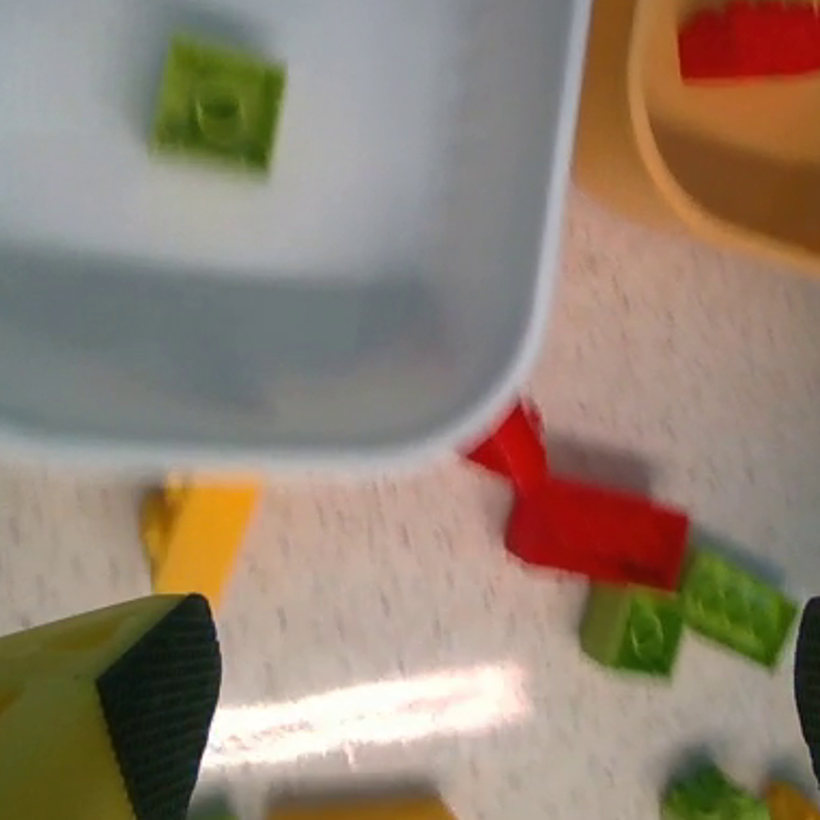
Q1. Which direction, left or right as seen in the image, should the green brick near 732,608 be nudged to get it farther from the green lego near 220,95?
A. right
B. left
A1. A. right

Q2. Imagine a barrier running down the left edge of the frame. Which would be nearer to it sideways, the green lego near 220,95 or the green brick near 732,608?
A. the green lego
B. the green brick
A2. A. the green lego

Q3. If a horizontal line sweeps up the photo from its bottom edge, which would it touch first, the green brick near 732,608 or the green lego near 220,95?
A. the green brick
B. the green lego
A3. A. the green brick

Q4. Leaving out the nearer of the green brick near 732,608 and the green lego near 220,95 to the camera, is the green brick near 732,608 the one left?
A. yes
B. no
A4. A. yes

